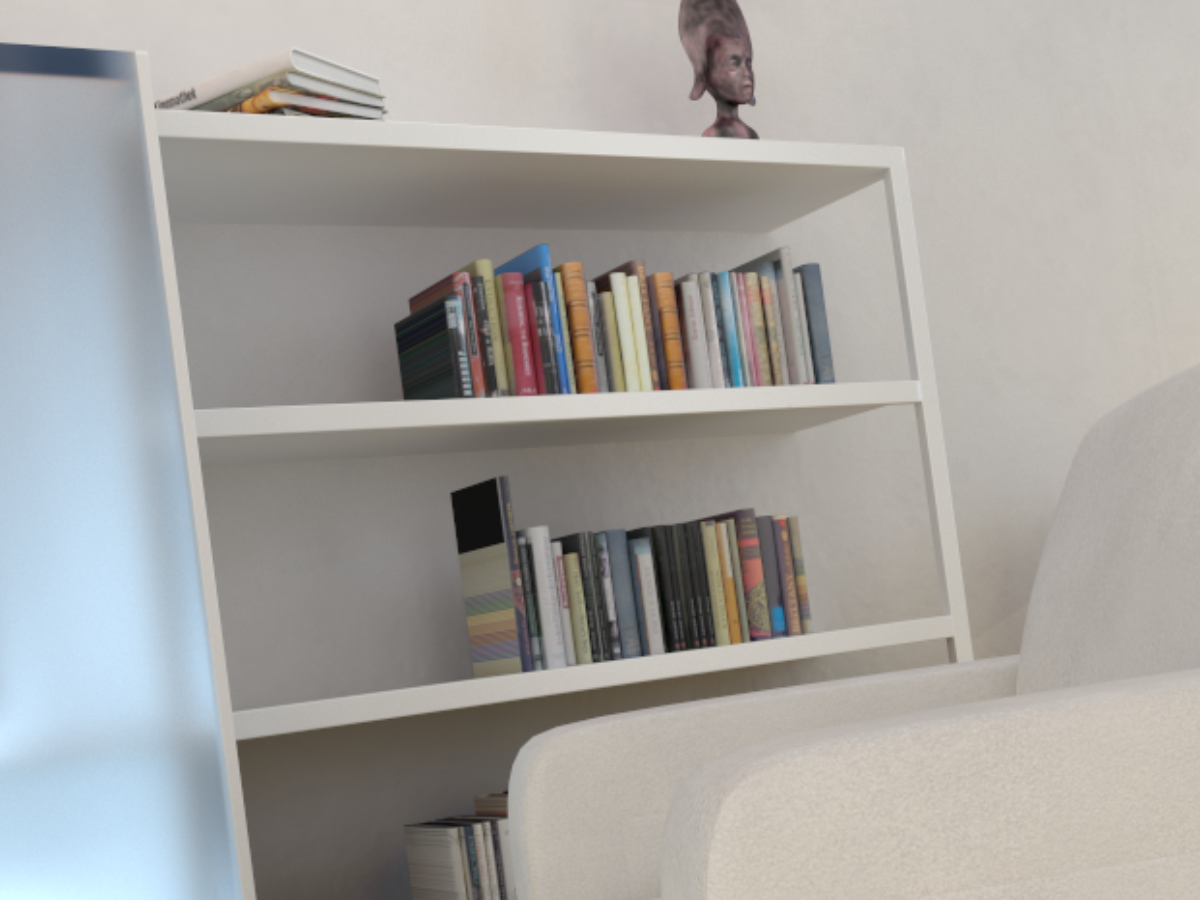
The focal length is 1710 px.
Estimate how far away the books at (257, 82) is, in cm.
295.7
